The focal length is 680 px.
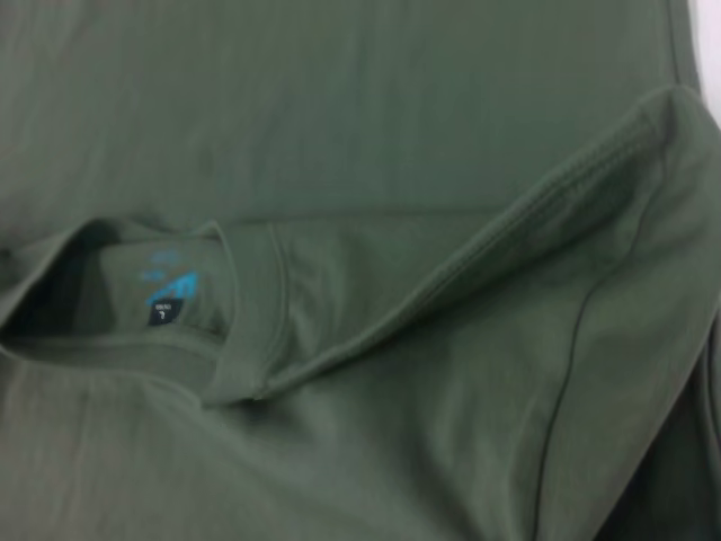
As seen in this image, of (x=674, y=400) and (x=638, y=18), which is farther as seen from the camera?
(x=638, y=18)

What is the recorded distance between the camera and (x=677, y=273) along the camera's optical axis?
216 mm

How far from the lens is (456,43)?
0.30 meters

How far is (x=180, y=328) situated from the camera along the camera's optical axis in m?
0.33

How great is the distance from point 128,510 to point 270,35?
0.25 meters

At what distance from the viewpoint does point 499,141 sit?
274 mm

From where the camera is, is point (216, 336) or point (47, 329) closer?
point (216, 336)

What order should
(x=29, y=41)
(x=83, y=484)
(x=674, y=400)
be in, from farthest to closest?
(x=29, y=41) → (x=83, y=484) → (x=674, y=400)

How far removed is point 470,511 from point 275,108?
0.22 metres

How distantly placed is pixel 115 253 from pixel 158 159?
0.191 feet

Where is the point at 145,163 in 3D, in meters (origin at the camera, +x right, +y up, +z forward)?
(-0.127, 0.063, 0.394)

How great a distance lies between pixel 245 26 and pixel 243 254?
0.484 feet

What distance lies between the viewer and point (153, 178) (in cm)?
38.6

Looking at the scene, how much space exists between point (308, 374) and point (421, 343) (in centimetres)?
4.9

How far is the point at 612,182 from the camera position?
0.22m

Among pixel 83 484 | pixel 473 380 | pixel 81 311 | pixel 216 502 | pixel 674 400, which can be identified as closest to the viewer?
pixel 674 400

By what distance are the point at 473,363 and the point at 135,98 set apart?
0.957ft

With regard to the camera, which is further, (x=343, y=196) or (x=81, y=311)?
(x=81, y=311)

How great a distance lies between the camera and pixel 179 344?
329 millimetres

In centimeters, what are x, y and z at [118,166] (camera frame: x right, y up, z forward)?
(-14.7, 6.3, 40.8)

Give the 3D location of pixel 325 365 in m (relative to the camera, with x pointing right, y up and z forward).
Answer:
(-0.017, -0.037, 0.269)

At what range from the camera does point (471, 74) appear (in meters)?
0.29

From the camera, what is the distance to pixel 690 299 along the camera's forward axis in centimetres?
21.2
